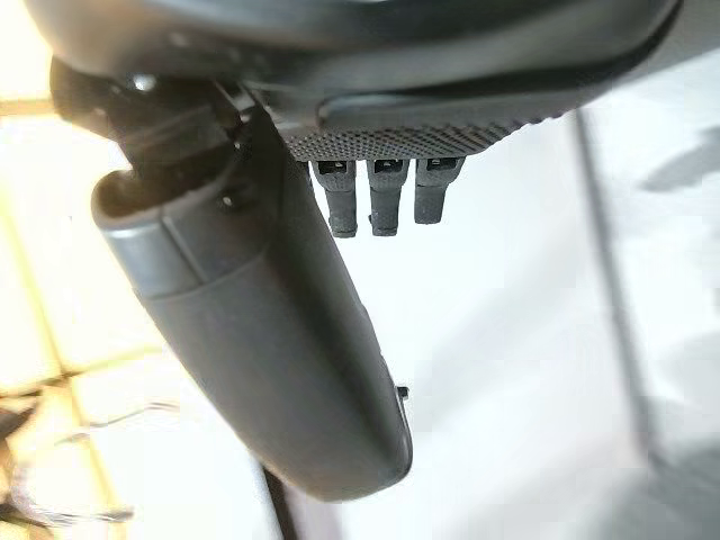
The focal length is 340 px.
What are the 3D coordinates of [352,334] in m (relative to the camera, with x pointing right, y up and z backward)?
(-0.001, -0.011, -0.072)

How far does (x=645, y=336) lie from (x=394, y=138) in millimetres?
978

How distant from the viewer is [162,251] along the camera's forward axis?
4.9cm

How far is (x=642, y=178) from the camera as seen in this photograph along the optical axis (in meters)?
0.74

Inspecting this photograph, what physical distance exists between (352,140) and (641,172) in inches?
36.85

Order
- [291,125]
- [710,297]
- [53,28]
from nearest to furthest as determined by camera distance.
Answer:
[53,28]
[291,125]
[710,297]

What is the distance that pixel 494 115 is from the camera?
6.6cm

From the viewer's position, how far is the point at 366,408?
0.08 meters

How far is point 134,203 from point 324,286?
0.106 ft

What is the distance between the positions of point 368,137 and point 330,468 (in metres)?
0.08

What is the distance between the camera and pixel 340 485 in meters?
0.08

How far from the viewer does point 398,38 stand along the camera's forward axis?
0.145 ft

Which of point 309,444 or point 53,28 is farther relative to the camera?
point 309,444

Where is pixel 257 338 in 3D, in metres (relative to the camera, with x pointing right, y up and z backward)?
(-0.017, -0.010, -0.059)

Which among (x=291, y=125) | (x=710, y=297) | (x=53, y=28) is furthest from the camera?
(x=710, y=297)

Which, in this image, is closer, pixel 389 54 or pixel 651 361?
pixel 389 54

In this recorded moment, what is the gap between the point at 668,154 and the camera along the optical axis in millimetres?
701

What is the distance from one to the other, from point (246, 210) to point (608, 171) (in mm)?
992

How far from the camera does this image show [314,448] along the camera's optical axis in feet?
0.25

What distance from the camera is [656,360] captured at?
777 millimetres

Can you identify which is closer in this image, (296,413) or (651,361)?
(296,413)

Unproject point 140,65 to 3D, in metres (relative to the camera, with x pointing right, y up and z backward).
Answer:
(-0.028, 0.028, -0.044)

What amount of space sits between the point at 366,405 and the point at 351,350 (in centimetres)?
1.5
